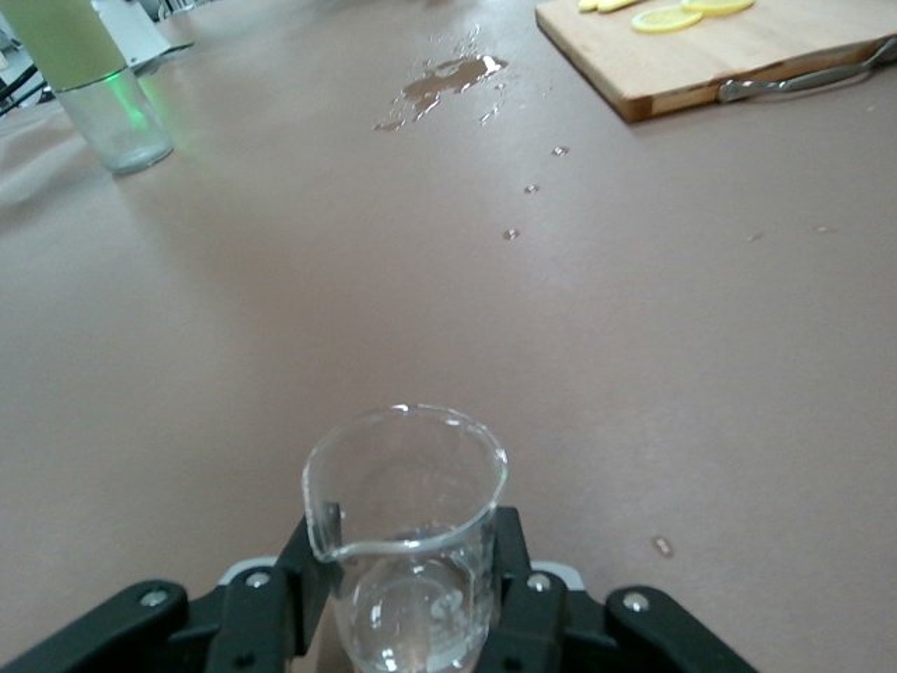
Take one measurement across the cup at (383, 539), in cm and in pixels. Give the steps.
Physical size ≈ 4.7 cm
Endpoints: (310, 539), (494, 539)
Apparent size = 494 − 310 = 184 px
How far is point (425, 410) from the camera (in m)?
0.219
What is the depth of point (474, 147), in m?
0.403
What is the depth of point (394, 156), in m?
0.425
